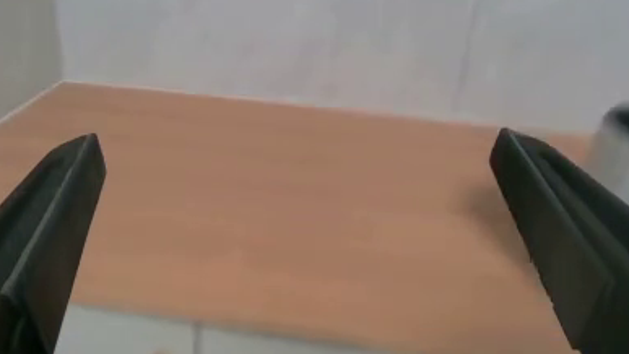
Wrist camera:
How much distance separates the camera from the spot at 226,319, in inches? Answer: 20.2 inches or so.
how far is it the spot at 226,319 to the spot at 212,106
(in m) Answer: That's roughly 0.584 metres.
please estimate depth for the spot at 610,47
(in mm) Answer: Close to 974 millimetres.
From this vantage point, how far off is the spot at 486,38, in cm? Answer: About 98.0 centimetres.
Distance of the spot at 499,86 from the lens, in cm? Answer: The camera is 102.2 centimetres from the spot at 499,86.
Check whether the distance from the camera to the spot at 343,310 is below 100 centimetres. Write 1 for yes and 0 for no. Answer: 1
